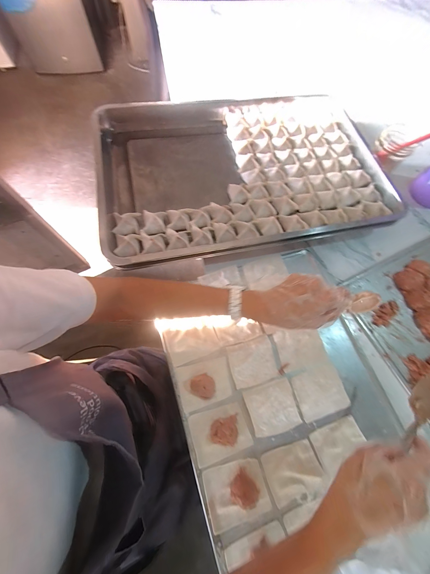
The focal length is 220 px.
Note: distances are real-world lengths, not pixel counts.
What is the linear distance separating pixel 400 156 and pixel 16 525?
792 mm

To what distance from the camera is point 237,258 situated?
0.460 m

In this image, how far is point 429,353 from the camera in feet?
1.331

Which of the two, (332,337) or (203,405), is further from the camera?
(332,337)

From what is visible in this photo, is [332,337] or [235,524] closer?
[235,524]

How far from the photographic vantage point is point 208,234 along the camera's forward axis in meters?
0.404

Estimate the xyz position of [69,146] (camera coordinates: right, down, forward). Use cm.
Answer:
(-95.1, -91.8, 145.2)

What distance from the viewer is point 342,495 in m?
0.217

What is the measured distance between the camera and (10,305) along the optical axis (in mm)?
189

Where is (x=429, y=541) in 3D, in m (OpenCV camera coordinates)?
(0.302, 0.358, 0.312)

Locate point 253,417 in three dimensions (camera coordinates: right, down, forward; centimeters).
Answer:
(6.1, 20.8, 35.4)

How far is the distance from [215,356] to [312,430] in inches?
7.48

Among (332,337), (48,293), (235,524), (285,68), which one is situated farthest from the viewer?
(285,68)

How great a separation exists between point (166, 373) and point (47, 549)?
0.917 feet

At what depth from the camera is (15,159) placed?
1.414 meters

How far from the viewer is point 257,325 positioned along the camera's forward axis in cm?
40.7

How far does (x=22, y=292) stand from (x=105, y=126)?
1.558 ft

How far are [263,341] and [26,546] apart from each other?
13.35 inches

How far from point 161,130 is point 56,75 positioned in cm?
190.4

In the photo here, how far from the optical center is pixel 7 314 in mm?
187

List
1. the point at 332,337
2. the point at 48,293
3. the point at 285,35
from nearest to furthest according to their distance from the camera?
the point at 48,293 < the point at 332,337 < the point at 285,35

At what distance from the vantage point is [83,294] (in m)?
0.244

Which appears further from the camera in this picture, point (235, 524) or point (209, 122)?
point (209, 122)
